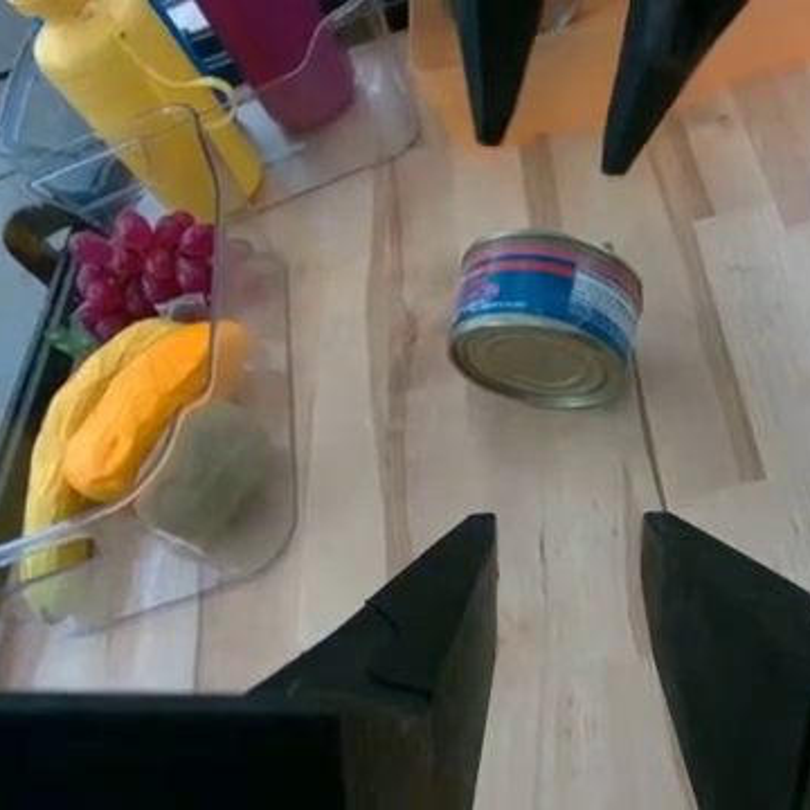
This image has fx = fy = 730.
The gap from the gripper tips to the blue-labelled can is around 18.7 centimetres.
